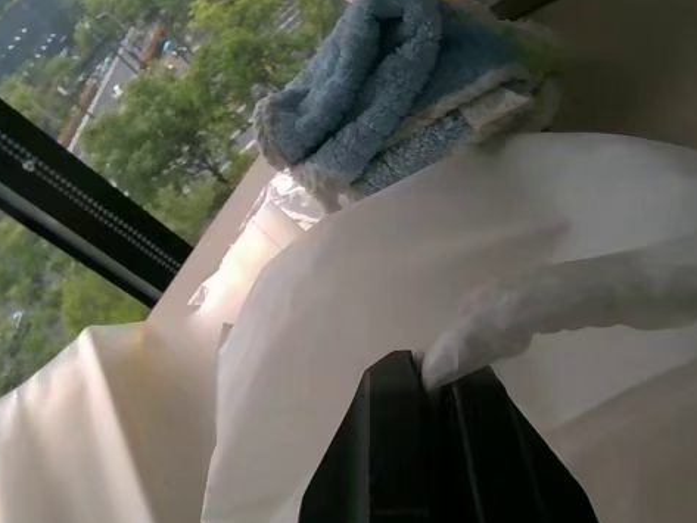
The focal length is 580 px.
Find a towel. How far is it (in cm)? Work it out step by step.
Location: (417, 74)
Opposite edges: (257, 132), (518, 28)
Size in the image = √((518 - 257)² + (132 - 28)²) = 281 px
Physical size ≈ 14.0 cm
Distance = focal length · physical size / size in the image = 580 · 14.0 / 281 = 28.9 cm
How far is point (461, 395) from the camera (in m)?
0.075
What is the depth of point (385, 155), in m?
0.283
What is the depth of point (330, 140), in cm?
28.4
